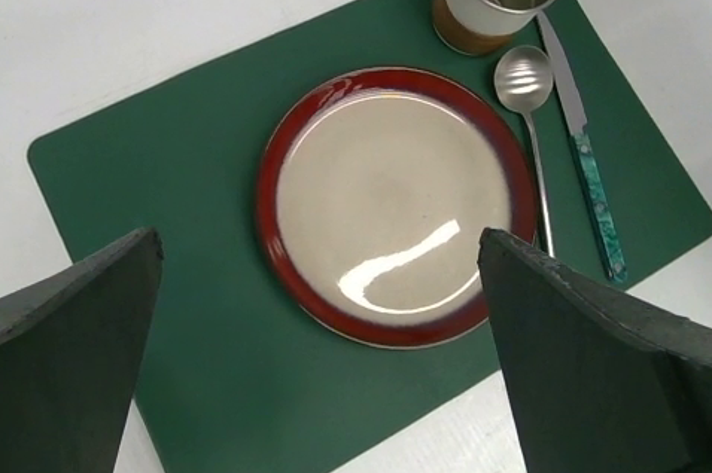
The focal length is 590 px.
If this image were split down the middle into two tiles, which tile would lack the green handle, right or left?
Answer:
left
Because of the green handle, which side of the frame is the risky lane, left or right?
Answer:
right
